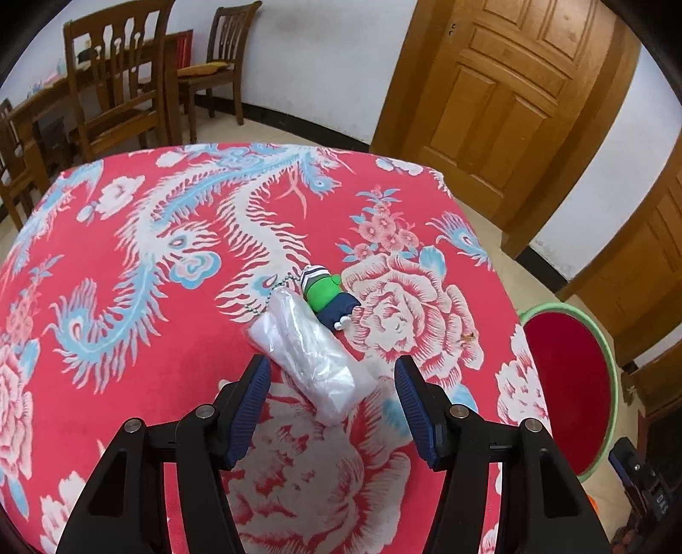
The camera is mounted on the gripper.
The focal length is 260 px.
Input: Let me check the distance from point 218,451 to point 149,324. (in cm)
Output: 11.8 cm
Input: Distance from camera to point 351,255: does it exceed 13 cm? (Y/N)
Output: Y
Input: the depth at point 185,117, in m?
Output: 1.250 m
